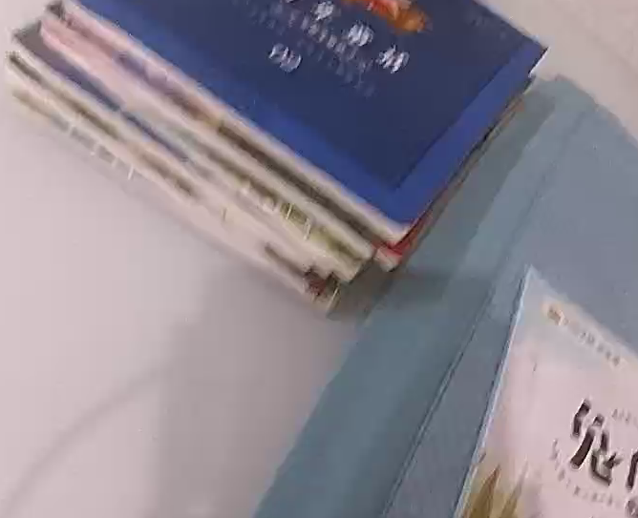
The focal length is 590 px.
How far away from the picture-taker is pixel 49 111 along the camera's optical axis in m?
0.226

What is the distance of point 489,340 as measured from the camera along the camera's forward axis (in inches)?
9.30

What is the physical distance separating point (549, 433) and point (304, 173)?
0.474 ft

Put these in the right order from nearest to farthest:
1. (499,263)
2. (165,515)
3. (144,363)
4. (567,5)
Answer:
(165,515)
(144,363)
(499,263)
(567,5)

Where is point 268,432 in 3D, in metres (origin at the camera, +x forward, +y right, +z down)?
(0.185, -0.017, 0.056)

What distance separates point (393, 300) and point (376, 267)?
0.017 meters

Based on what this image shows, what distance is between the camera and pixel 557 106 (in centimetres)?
38.2

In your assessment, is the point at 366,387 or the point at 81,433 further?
the point at 366,387

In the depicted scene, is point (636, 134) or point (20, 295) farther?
point (636, 134)

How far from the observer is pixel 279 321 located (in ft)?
0.686

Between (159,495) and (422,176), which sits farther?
(422,176)

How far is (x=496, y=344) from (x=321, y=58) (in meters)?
0.142

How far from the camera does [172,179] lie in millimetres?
225

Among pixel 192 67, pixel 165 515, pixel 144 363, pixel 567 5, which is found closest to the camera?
pixel 165 515

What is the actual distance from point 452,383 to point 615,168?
0.247m

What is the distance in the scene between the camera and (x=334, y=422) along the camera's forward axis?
191 millimetres

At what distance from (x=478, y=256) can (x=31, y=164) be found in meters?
0.193

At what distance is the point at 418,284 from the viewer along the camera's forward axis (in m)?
0.237

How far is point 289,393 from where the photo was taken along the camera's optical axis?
195mm

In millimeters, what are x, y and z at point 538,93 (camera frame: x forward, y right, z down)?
(382, 149, -123)

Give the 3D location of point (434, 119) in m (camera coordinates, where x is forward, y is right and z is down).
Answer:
(0.250, 0.049, -0.062)

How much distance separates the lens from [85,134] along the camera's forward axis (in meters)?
0.226

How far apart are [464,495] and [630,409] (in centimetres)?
11.7
